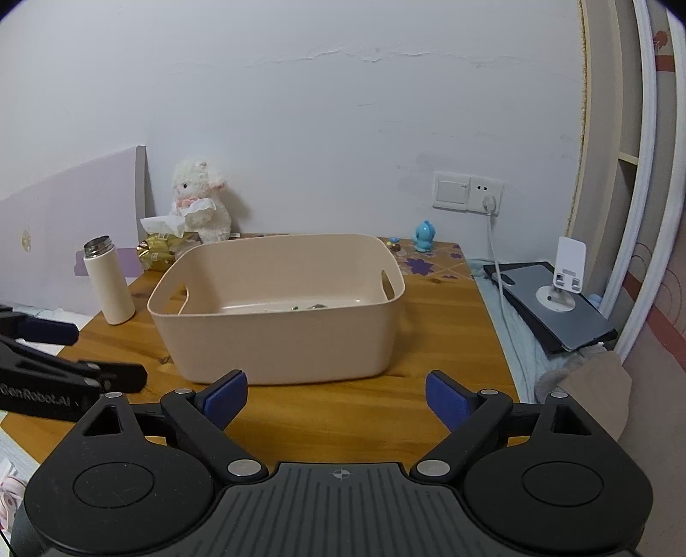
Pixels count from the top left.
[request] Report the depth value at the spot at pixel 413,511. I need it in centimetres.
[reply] ~4.6cm.
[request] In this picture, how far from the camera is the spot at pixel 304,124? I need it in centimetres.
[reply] ~65.8cm.
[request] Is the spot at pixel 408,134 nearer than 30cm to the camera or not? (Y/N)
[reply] N.
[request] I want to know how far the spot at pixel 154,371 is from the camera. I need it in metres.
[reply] ~0.388m.
